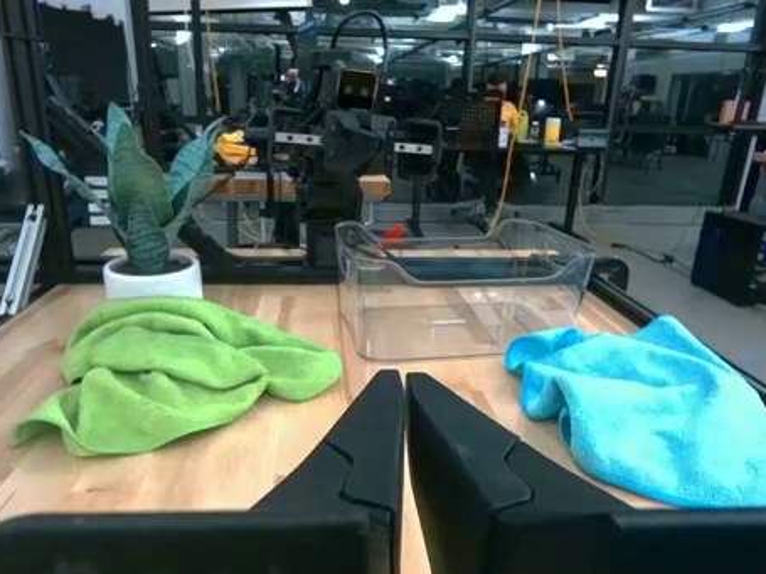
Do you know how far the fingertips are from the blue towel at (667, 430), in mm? That's about 374 mm.
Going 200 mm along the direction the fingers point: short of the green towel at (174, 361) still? yes
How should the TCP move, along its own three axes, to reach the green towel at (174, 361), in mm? Go 164 mm to the left, 141 mm down and 297 mm forward.
